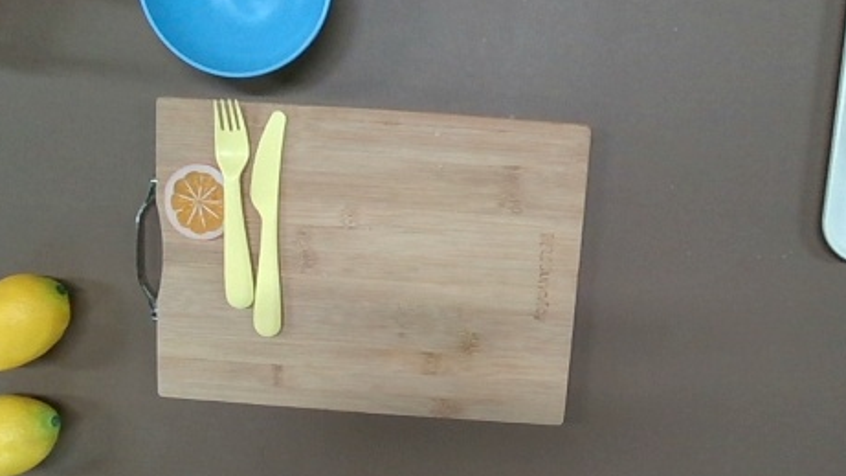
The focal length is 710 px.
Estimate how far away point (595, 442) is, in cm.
58.4
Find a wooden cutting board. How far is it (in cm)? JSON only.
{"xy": [430, 226], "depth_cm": 54.4}
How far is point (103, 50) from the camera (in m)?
0.537
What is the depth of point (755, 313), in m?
0.566
